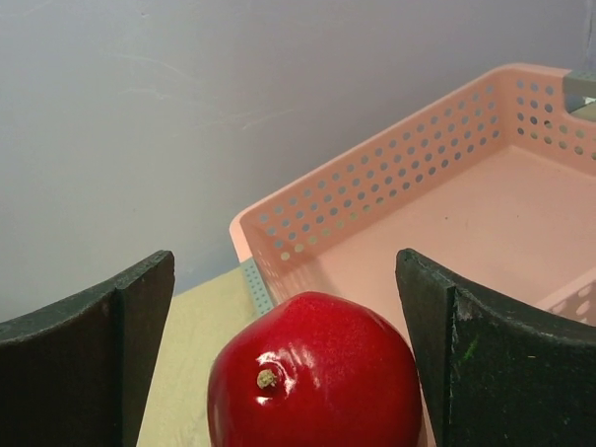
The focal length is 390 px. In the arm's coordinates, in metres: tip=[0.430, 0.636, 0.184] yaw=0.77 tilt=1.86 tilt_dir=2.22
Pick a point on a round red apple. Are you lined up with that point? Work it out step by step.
Round red apple: at (318, 372)
Where the gripper would land if lowered vertically: (381, 443)
Error right in the image ≈ 0.011 m, ignoring height (the point only appears left of the landing spot because of the viewpoint)
Error up in the image ≈ -0.055 m, ignoring height (the point only appears above the landing spot because of the viewpoint)
Image right, in the arm's axes = (cos(yaw), sin(yaw)) = (cos(0.77), sin(0.77)) = (0.718, 0.696)
Image up, in the arm's axes = (-sin(yaw), cos(yaw)) = (-0.696, 0.718)
Move = error right × image right + error up × image up = 0.011 × (0.718, 0.696) + (-0.055) × (-0.696, 0.718) = (0.046, -0.032) m
Target = tip + move = (0.430, 0.636) + (0.046, -0.032) = (0.476, 0.604) m
Length of the move = √(0.046² + (-0.032)²) = 0.056 m
Lined up (within 0.02 m)? 0.056 ≥ 0.02, so no
